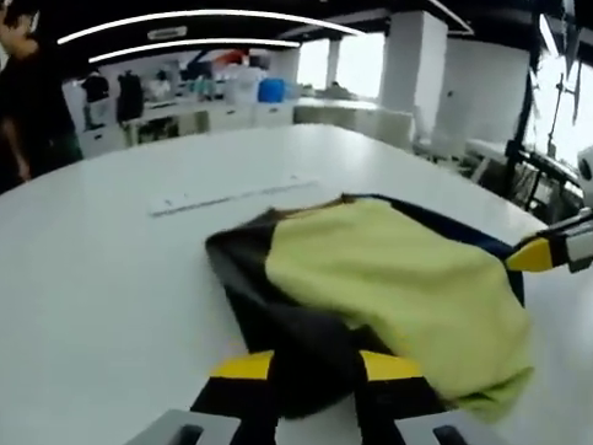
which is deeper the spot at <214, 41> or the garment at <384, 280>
Between the spot at <214, 41> and the garment at <384, 280>, the one lying at greater depth is the spot at <214, 41>.
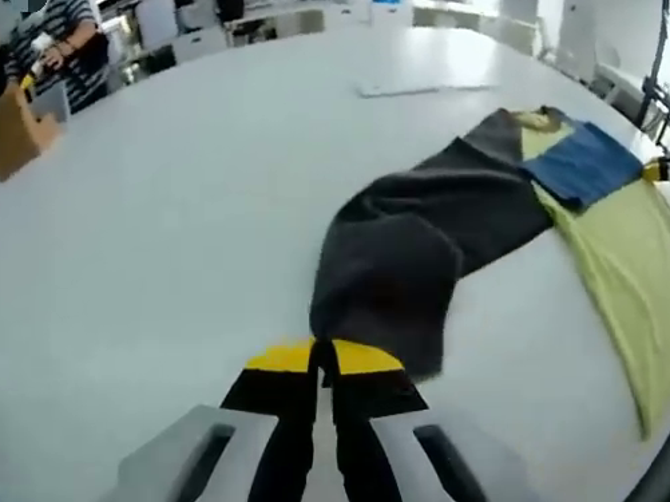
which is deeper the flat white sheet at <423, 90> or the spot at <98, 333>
Between the flat white sheet at <423, 90> and the spot at <98, 333>, the one lying at greater depth is the flat white sheet at <423, 90>.
